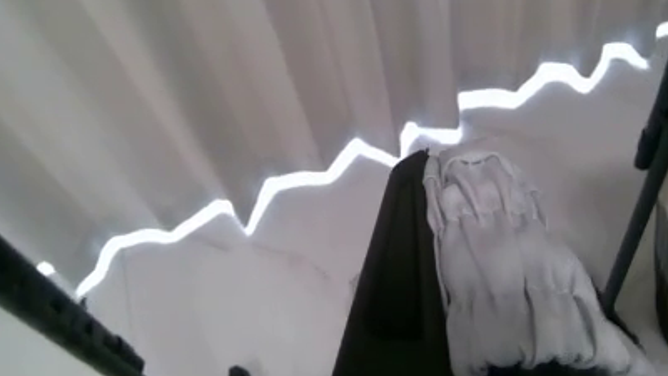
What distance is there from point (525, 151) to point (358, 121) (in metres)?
0.436

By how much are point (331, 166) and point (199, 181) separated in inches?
12.93

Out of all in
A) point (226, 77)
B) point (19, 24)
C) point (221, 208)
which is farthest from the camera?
point (221, 208)

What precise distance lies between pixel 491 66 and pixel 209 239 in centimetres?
84.7

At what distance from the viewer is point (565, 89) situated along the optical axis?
1.474 metres

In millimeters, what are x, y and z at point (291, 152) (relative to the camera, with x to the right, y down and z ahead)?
(-106, -86, 1381)

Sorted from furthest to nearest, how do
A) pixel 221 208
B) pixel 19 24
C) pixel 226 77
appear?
pixel 221 208 > pixel 226 77 > pixel 19 24

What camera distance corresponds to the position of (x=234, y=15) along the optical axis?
3.542 ft

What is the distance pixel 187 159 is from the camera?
1.278m

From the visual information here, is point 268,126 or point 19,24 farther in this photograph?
point 268,126

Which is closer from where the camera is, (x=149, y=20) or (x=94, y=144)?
(x=149, y=20)

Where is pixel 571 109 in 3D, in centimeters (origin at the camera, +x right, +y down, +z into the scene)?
(64.3, -21.2, 142.9)

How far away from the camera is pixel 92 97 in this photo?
1.105 meters

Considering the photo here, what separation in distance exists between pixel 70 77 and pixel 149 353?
1.972ft

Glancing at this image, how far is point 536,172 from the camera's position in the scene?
51.87 inches

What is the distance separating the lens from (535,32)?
1.356 meters

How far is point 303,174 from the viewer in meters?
1.429

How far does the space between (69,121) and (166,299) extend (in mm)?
456

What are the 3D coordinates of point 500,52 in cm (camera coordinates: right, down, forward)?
(42.4, -34.6, 136.8)

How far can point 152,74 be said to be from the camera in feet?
3.602

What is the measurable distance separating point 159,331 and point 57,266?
0.282 m

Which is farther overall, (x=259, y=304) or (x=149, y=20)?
(x=259, y=304)

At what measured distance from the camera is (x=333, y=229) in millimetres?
1346
